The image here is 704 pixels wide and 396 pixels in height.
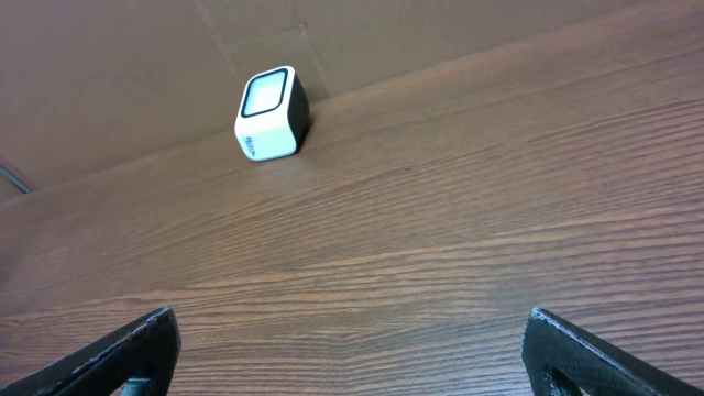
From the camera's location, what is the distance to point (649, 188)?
0.270 m

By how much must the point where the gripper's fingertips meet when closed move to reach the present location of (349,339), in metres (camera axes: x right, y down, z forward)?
(0.001, 0.073, 0.172)

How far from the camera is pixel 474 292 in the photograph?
10.21 inches

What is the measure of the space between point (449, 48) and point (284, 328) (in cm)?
47.9

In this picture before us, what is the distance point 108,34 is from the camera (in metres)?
0.609

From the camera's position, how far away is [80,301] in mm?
434

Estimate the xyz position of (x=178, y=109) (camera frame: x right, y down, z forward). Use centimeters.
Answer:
(-33.0, -16.9, 68.9)

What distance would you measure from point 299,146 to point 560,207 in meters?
0.354

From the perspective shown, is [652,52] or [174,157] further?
[174,157]

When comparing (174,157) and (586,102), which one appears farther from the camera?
(174,157)

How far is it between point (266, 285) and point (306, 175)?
0.553ft

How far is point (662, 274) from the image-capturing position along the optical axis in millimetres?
223

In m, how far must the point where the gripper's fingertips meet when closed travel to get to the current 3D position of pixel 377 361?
0.173

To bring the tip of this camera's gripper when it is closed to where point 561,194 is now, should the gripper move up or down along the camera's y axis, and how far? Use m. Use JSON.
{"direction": "up", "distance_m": 0.037}

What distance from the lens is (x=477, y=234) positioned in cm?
29.6

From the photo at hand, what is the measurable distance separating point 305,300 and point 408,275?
0.304 ft

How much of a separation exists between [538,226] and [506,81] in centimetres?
25.3

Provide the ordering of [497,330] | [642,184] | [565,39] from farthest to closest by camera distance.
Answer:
[565,39] → [642,184] → [497,330]

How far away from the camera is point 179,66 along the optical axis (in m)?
0.632

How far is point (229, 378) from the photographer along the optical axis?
0.914 feet

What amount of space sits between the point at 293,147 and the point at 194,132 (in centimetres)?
31.9

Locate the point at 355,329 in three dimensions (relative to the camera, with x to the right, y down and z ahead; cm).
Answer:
(0.5, 10.2, 27.2)

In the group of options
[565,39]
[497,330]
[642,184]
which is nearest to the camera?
[497,330]

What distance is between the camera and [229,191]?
1.659 ft

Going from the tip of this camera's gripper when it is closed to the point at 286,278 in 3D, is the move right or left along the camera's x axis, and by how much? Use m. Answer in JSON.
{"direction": "left", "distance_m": 0.059}

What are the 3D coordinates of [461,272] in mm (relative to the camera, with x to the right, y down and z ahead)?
(87, 59, 276)
